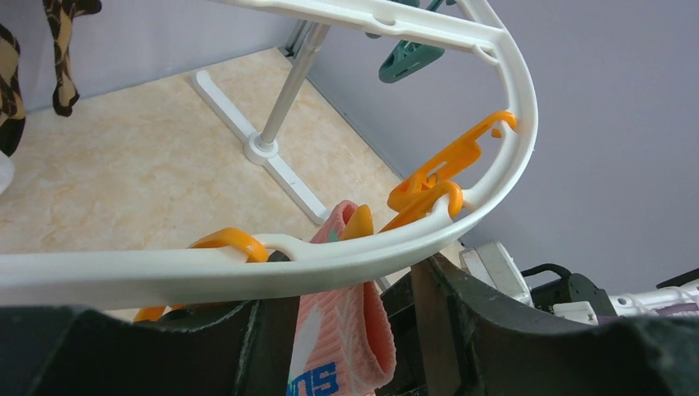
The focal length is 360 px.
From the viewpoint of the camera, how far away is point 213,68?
712 mm

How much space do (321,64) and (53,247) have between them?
26.68 inches

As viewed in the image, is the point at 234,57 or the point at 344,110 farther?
the point at 344,110

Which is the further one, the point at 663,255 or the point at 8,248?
the point at 663,255

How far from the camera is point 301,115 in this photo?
77.8 cm

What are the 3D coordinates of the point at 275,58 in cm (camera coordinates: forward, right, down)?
(82.8, -18.6, -32.6)

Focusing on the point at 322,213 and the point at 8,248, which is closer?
the point at 8,248

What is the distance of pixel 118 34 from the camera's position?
516 millimetres

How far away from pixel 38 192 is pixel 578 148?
0.864 m

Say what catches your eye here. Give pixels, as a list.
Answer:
- orange clip [360, 221]

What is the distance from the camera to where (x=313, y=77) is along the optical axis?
2.908 feet

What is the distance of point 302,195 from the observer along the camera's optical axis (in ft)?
2.120

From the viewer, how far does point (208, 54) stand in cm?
69.9

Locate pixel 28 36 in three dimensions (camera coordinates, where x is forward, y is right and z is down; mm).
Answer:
(430, -398, -197)

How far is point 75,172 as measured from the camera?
48.3 centimetres

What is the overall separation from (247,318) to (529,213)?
2.702ft

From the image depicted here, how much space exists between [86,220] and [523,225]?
0.817m

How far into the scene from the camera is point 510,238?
2.774ft
